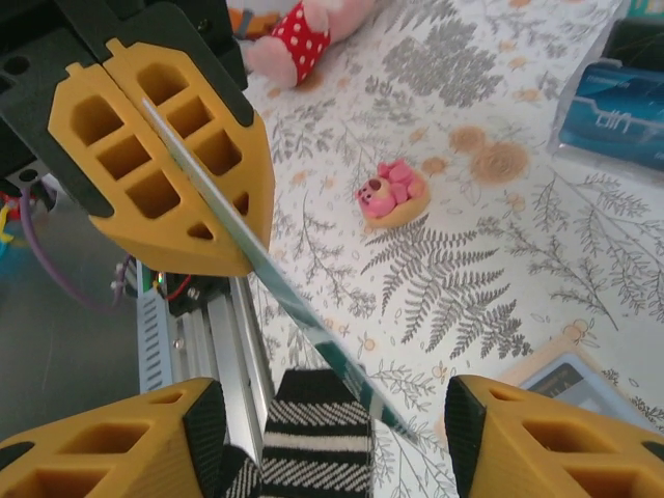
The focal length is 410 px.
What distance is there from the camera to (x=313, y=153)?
45.7cm

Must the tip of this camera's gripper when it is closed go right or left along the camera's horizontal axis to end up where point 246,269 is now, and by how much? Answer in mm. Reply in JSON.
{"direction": "left", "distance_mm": 25}

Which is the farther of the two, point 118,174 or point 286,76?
point 286,76

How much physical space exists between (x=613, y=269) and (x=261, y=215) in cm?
26.4

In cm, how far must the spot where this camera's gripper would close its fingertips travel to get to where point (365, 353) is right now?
23.2

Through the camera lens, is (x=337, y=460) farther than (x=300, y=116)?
No

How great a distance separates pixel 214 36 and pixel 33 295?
1.885 ft

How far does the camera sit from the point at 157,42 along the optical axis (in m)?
0.106

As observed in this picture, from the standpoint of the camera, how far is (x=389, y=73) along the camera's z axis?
0.467 meters

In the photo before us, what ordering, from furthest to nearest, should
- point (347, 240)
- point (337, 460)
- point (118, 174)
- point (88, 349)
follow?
1. point (88, 349)
2. point (347, 240)
3. point (337, 460)
4. point (118, 174)

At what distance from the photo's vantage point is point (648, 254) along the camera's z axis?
0.268 metres

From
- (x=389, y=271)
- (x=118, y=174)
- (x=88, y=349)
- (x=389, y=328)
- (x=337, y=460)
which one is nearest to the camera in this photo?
(x=118, y=174)

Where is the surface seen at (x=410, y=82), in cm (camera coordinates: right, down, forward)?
(8.4, -18.1, 44.5)

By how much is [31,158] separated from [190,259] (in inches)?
3.07

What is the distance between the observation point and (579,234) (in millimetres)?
293

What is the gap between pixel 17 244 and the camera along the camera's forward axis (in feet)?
2.150

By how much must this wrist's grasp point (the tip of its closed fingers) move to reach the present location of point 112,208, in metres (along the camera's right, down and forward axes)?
(-0.055, -0.044, 0.007)

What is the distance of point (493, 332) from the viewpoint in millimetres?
286

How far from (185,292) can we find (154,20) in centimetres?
34.9

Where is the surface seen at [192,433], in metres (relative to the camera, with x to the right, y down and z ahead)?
(-0.026, 0.035, 0.076)

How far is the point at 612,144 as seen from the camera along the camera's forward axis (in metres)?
0.296

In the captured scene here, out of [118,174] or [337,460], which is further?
[337,460]

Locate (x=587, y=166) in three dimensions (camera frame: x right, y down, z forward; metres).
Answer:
(0.197, -0.063, 0.314)

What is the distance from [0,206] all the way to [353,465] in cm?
73.6

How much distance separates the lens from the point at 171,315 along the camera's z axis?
42.5 centimetres

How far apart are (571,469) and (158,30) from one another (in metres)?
0.129

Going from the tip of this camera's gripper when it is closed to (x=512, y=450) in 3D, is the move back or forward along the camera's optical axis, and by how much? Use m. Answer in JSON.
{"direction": "back", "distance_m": 0.032}
